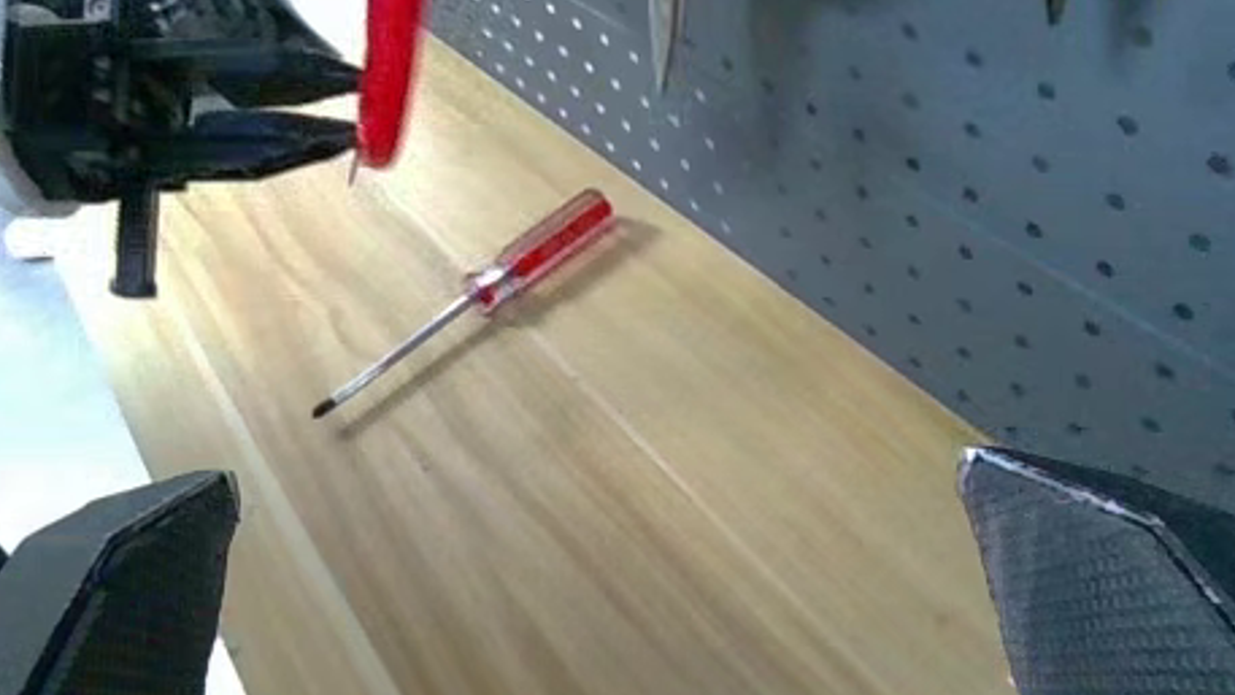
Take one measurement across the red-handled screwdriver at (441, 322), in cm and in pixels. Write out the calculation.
True size ≈ 18.1 cm
Endpoints: (314, 416), (606, 202)
Size in the image = √((606 - 314)² + (416 - 202)²) = 362 px
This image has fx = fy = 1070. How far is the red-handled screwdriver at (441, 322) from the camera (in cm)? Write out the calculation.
Distance = focal length · true size / size in the image = 1070 · 18.1 / 362 = 53.5 cm
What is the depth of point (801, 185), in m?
0.427
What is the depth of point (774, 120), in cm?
41.7
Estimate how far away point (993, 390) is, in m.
0.400
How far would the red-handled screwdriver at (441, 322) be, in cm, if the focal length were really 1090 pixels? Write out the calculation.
Distance = focal length · true size / size in the image = 1090 · 18.1 / 362 = 54.5 cm
